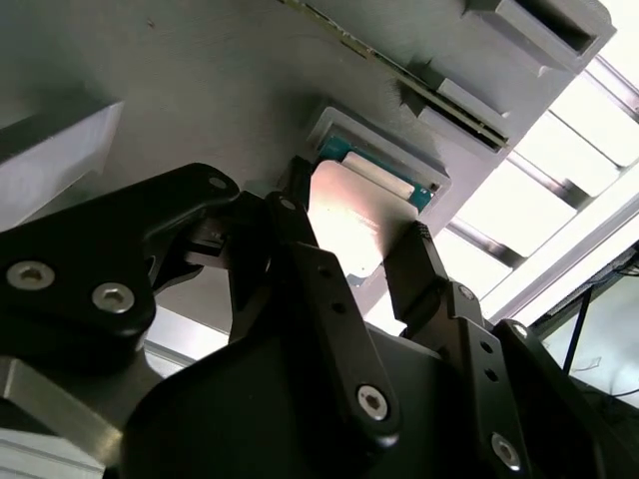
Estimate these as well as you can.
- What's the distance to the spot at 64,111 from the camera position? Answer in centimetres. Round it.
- About 13 centimetres
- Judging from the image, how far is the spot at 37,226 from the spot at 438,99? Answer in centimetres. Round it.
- About 11 centimetres
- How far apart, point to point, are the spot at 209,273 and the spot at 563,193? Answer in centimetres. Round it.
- About 17 centimetres
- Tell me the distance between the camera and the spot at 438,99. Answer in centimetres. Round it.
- About 12 centimetres
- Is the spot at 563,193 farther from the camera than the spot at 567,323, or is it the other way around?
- The spot at 567,323
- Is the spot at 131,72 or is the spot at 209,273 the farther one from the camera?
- The spot at 209,273
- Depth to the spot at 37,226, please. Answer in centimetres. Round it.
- About 7 centimetres
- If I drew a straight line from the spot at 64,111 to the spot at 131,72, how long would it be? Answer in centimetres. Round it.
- About 3 centimetres
